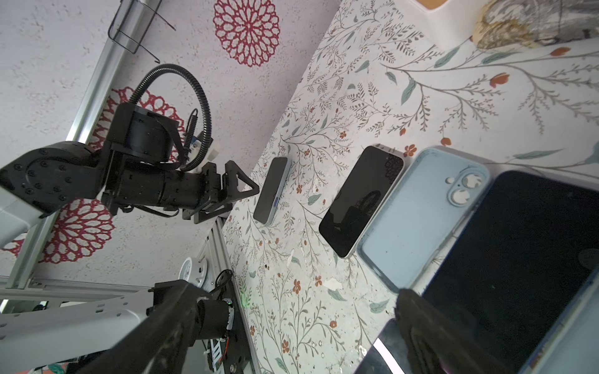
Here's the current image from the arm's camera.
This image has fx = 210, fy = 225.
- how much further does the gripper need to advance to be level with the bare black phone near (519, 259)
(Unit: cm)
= 6.1
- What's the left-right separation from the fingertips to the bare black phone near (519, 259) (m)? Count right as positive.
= 0.173
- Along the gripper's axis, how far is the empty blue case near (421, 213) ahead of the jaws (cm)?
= 13.4
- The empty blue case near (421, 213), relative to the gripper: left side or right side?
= right
